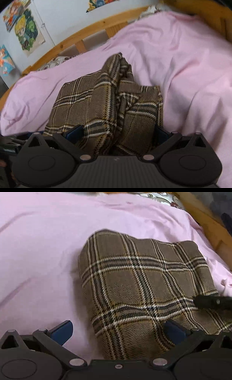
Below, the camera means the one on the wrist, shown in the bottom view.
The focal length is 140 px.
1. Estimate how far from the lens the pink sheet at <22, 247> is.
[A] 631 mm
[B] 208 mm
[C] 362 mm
[B]
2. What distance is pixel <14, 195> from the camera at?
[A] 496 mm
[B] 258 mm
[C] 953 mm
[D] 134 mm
[B]
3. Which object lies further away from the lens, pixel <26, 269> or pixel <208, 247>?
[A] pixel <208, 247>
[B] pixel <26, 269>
[A]
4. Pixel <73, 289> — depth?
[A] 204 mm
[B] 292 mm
[A]
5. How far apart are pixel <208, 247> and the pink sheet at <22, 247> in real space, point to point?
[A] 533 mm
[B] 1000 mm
[A]
